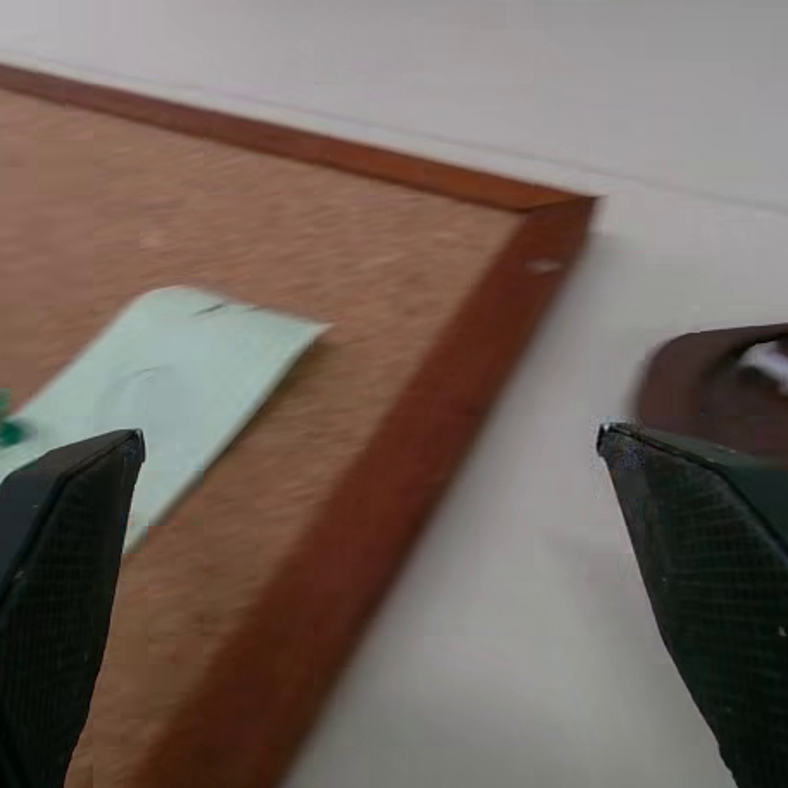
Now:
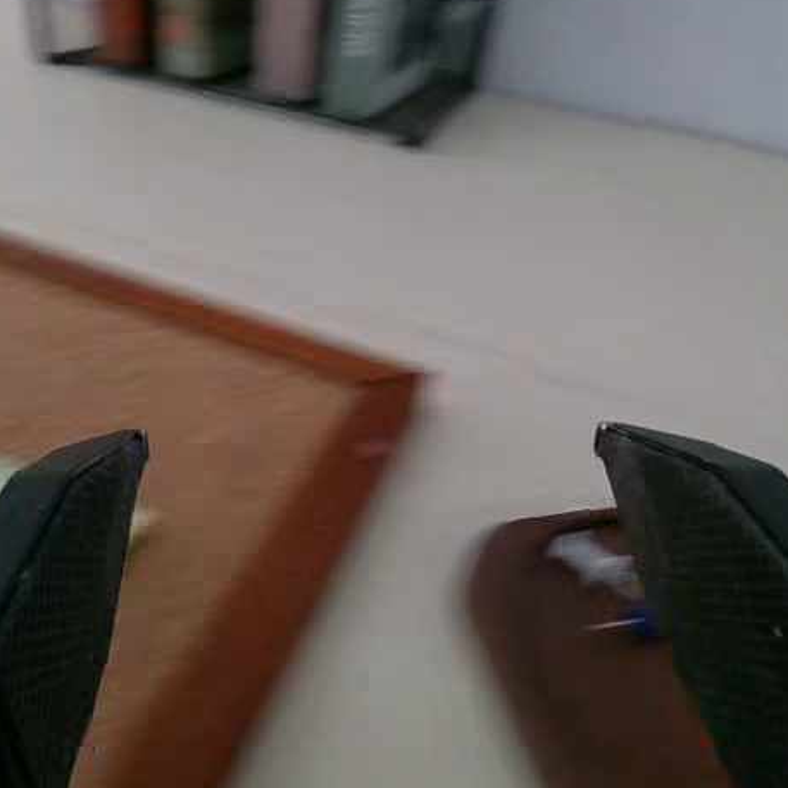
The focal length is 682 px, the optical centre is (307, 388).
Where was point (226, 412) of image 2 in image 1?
[392, 241]
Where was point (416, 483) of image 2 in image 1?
[589, 304]
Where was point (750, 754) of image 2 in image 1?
on the gripper
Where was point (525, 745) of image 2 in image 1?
hidden
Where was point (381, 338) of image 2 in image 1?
[551, 171]
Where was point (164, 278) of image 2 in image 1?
[324, 131]
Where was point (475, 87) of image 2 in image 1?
out of view
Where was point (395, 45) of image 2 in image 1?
out of view
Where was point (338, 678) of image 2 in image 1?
[509, 471]
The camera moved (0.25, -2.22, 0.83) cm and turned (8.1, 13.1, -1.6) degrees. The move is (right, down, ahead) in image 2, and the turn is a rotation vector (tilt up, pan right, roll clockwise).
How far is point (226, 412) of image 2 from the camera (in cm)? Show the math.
Same point in image 1: (392, 241)
Lens distortion: small
With the camera's turn undone = (392, 241) rotated by (-8.1, -13.1, 1.6) degrees = (238, 340)
Disparity in y = 340 - 412 = -72 px
Pixels from centre = 340 - 388 = -48 px
Depth = (focal length · move down - pixels from centre · move ahead) / disparity = (682 · (-2.22) - (-48) · 0.83) / (-72) = (-1514.04 - (-39.84)) / (-72) = -1474.2 / (-72) = 20.5 cm
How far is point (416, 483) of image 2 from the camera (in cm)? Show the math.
Same point in image 1: (589, 304)
Lens distortion: small
With the camera's turn undone = (589, 304) rotated by (-8.1, -13.1, 1.6) degrees = (419, 409)
Disparity in y = 409 - 483 = -74 px
Pixels from centre = 409 - 388 = 21 px
Depth = (focal length · move down - pixels from centre · move ahead) / disparity = (682 · (-2.22) - 21 · 0.83) / (-74) = (-1514.04 - 17.43) / (-74) = -1531.47 / (-74) = 20.7 cm
